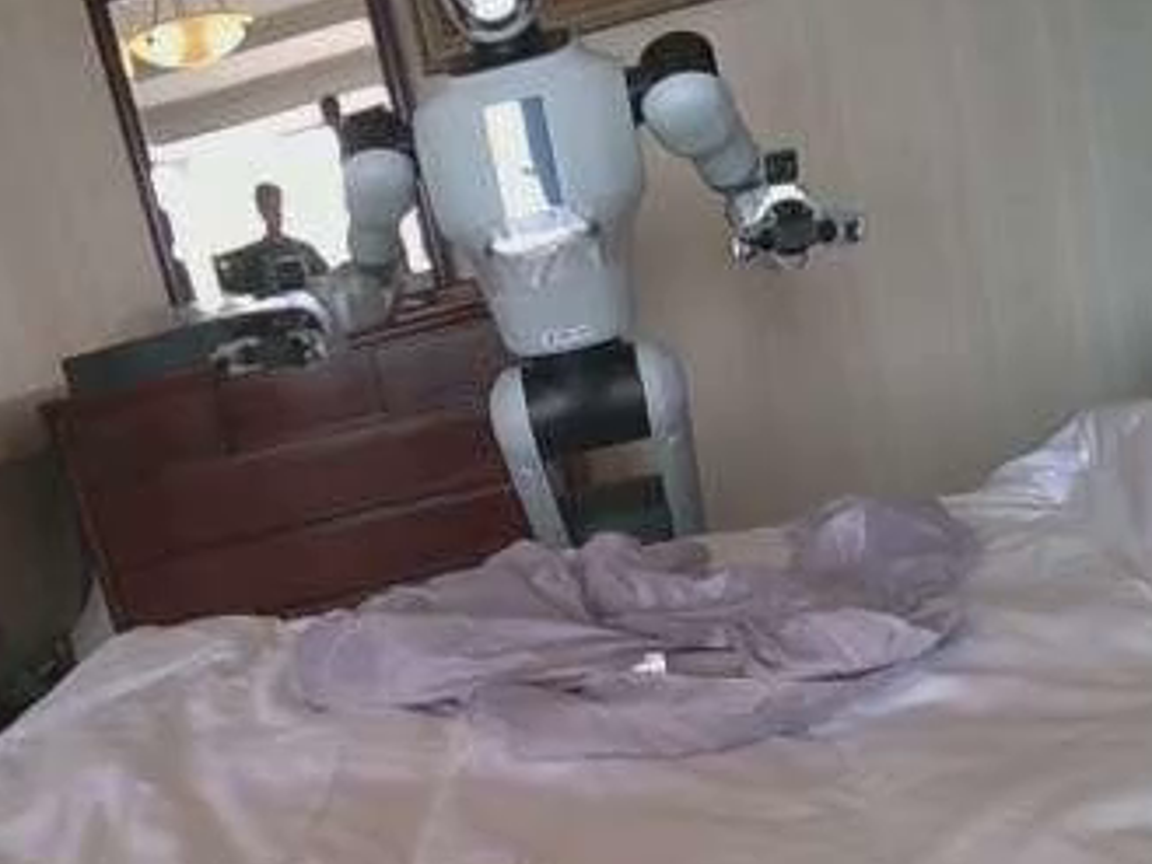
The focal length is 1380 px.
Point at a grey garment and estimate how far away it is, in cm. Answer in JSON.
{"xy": [618, 648], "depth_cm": 110.3}
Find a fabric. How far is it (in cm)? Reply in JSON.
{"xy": [1083, 834], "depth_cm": 69.7}
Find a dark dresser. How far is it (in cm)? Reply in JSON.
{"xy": [320, 484], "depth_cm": 309.7}
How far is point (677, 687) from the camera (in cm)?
98.4
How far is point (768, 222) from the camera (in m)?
1.627
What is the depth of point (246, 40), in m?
3.251
